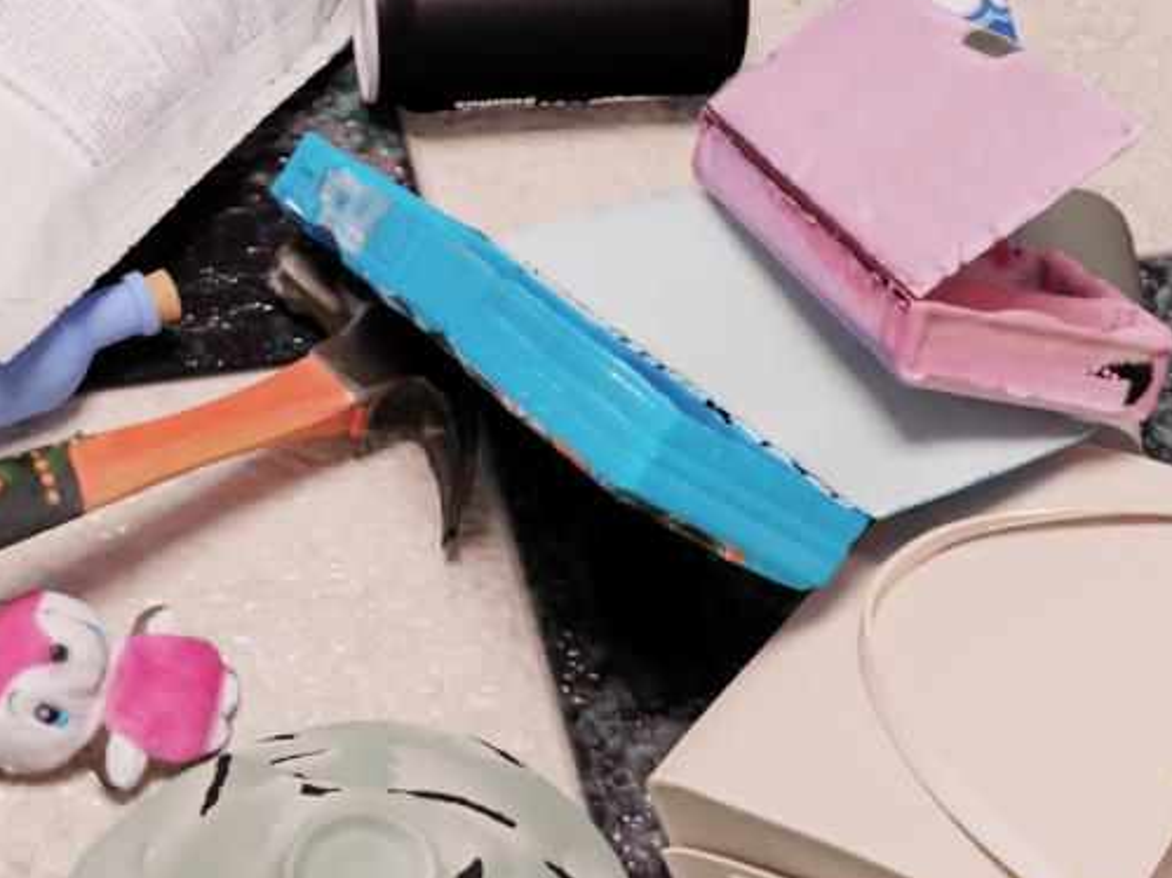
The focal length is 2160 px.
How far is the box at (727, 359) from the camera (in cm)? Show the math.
Edges: (307, 136), (925, 505)
True size ≈ 23.3 cm
Size in the image = √((925 − 307)² + (505 − 136)²) = 720 px
Depth = focal length × true size ÷ size in the image = 2160 × 23.3 ÷ 720 = 69.9 cm
